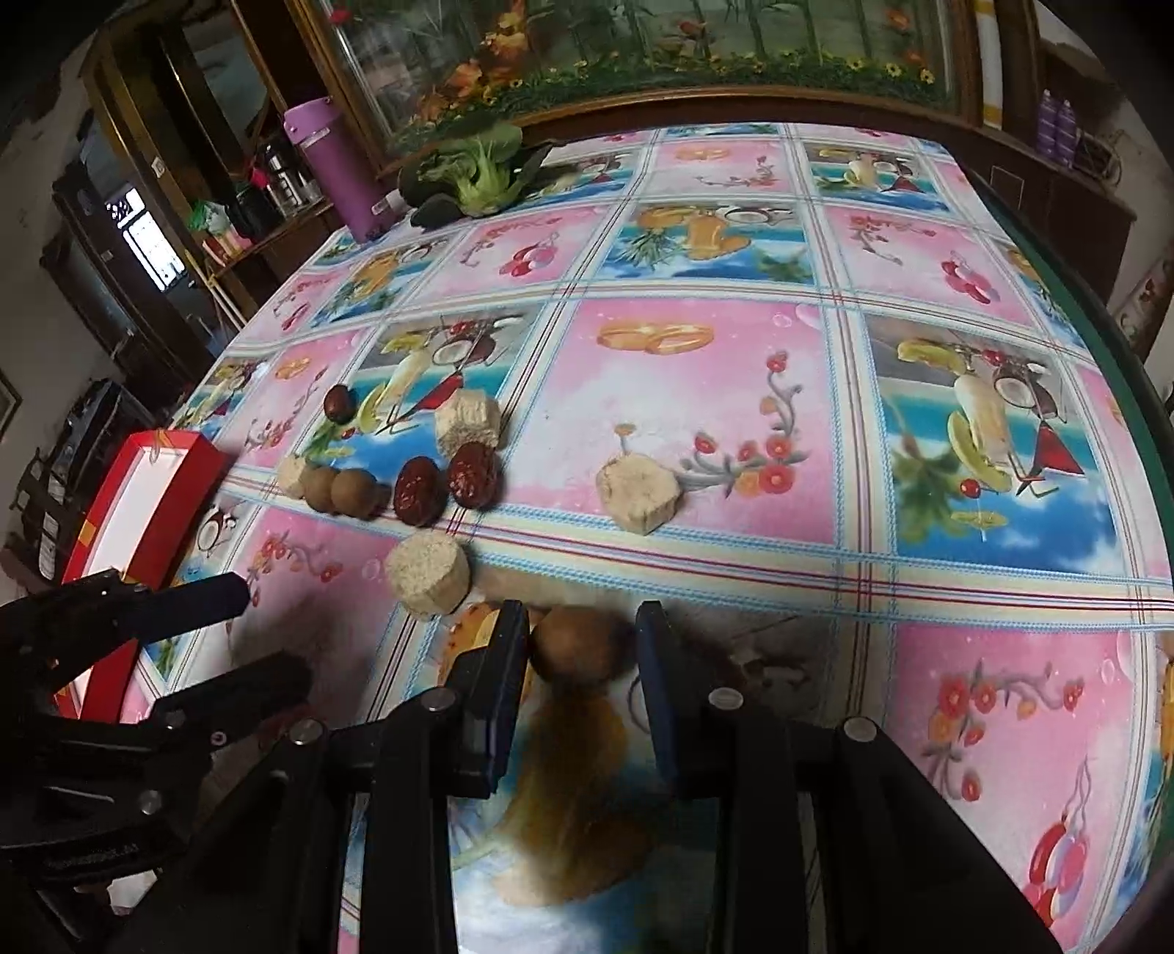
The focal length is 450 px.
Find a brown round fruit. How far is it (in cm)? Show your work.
Position in the image: (475, 475)
Edges: (447, 475), (499, 475)
Apparent size = 499 - 447 = 52 px
Physical size ≈ 1.9 cm
Distance from the camera = focal length × physical size / apparent size = 450 × 1.9 / 52 = 16.4 cm
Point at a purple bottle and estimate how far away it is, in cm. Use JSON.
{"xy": [340, 150], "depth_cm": 35.4}
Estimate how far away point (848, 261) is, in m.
0.198
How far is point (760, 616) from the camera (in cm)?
11.9
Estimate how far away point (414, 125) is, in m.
0.982
